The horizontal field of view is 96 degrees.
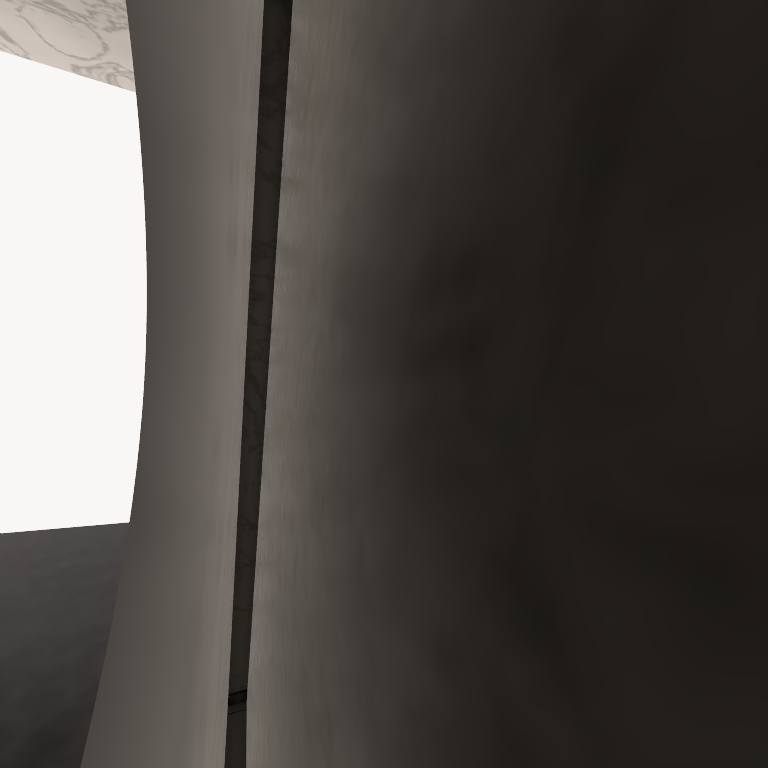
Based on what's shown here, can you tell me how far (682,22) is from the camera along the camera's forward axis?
0.218 ft

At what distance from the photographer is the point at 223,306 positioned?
0.209ft

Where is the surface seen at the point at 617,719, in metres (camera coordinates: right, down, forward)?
(0.049, 0.070, 0.071)

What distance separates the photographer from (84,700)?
750 millimetres

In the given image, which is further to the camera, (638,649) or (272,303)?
(272,303)

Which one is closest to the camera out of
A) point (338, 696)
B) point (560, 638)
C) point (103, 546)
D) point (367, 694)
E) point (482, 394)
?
point (560, 638)

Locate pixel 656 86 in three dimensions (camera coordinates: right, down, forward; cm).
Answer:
(5.6, -6.1, 7.0)

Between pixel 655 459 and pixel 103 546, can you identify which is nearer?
pixel 655 459

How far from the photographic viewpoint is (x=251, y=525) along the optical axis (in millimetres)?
1376

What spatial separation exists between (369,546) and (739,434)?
192mm

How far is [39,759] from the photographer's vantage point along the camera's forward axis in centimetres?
65.1

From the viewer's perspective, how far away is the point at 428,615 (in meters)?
0.143

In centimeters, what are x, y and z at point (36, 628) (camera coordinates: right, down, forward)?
(-90.0, 63.3, 88.4)

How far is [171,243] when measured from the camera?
0.020 m

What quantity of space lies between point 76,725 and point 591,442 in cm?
116.0

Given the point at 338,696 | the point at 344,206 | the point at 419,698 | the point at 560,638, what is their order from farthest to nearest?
the point at 344,206 → the point at 338,696 → the point at 419,698 → the point at 560,638

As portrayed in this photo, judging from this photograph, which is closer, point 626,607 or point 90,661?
point 626,607

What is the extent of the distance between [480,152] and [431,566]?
0.163 meters

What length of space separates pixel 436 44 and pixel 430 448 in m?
0.188

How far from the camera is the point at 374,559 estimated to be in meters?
0.202

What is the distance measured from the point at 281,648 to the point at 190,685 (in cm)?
66.8

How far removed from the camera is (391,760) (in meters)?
0.168

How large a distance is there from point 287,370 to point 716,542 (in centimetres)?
66.7
